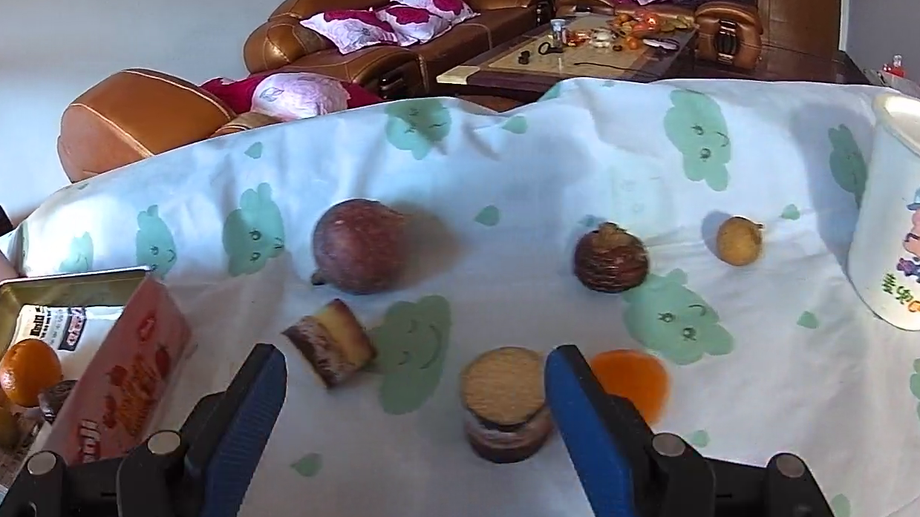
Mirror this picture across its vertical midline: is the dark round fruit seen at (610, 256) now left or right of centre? Left
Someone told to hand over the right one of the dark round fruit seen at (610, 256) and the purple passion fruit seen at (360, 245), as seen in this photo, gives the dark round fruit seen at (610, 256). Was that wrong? No
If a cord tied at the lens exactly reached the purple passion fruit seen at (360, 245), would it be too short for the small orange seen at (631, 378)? No
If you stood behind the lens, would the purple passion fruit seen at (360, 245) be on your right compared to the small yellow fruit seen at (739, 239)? No
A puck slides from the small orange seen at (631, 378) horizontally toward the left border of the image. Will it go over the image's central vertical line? Yes
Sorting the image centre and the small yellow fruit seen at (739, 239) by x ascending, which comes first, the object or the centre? The centre
